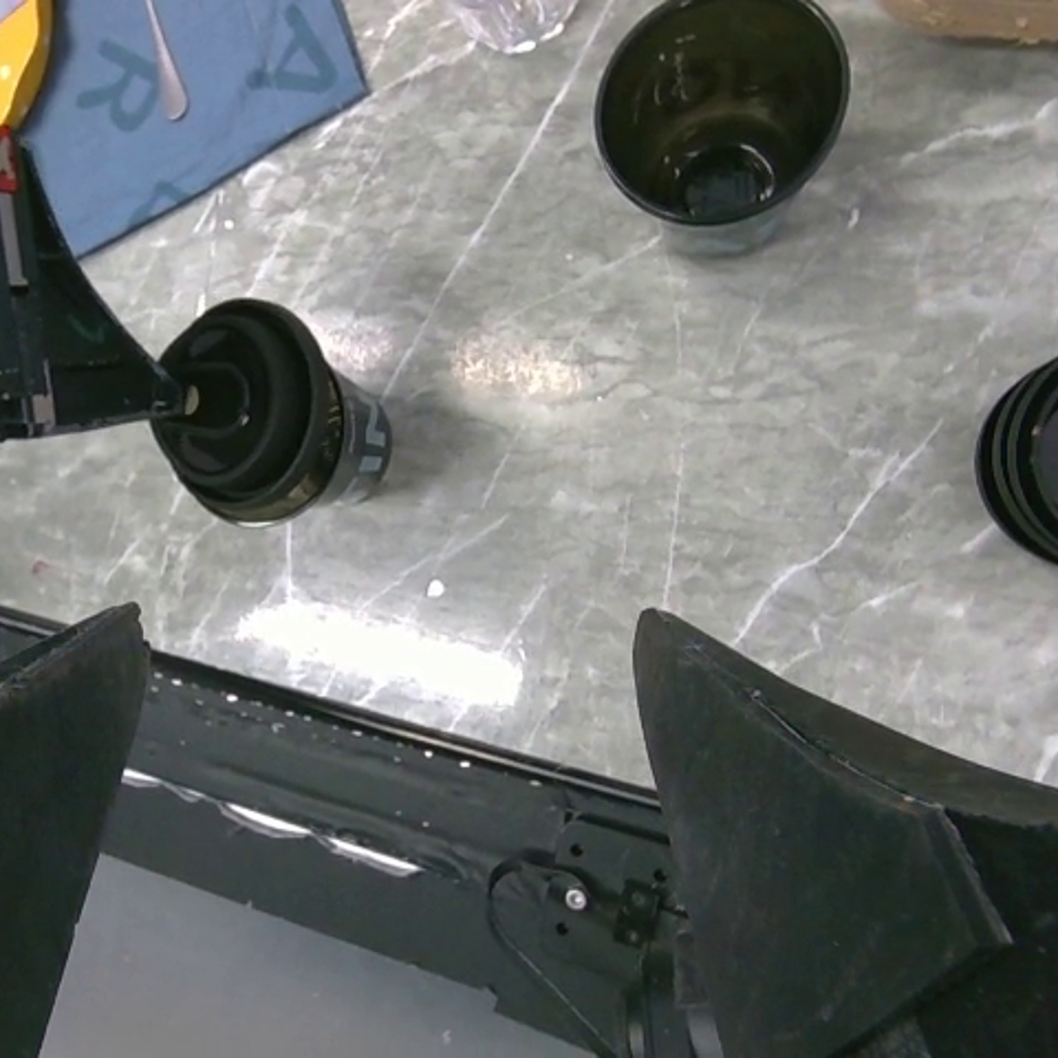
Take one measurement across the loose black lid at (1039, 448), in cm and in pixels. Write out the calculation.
Physical size ≈ 7.4 cm
Edge pixels: (1039, 369), (1039, 556)
Apparent size = 556 - 369 = 187 px
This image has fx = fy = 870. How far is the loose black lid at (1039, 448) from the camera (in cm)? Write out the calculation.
Depth = focal length · physical size / apparent size = 870 · 7.4 / 187 = 34.4 cm
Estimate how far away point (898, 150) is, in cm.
38.4
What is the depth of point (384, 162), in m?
0.470
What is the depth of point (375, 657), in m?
0.470
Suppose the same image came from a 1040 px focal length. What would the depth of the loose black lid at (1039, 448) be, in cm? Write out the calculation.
Depth = focal length · physical size / apparent size = 1040 · 7.4 / 187 = 41.2 cm
